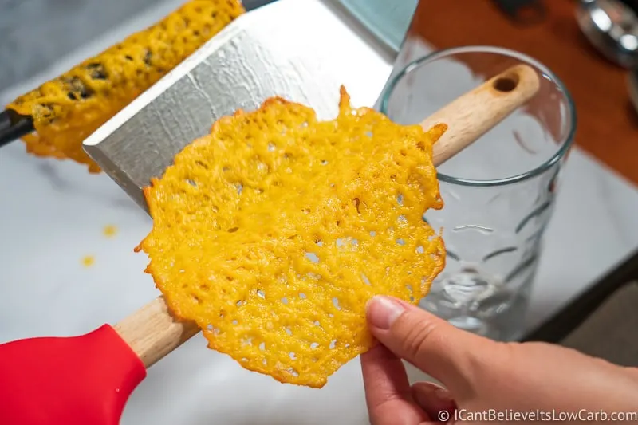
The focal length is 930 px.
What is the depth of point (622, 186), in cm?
48.4
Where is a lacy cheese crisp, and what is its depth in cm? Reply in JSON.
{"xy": [293, 234], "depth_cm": 32.5}
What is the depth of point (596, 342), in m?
0.429
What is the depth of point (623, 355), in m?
0.426
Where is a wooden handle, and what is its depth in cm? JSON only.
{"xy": [456, 138], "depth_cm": 34.8}
